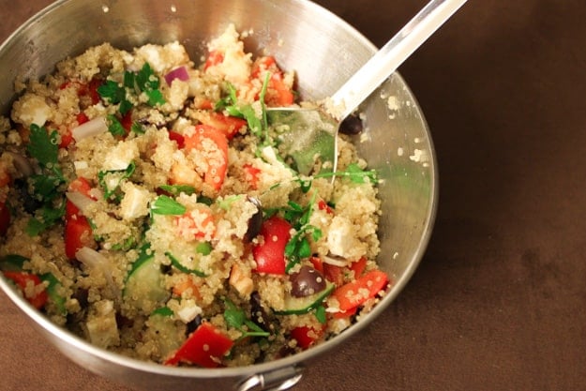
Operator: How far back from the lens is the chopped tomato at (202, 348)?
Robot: Approximately 40cm.
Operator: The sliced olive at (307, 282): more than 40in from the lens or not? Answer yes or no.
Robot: No.
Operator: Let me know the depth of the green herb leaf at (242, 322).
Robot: Somewhere near 42cm.
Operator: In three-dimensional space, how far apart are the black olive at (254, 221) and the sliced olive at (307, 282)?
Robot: Approximately 4cm.
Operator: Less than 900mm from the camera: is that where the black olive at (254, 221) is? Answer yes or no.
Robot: Yes.
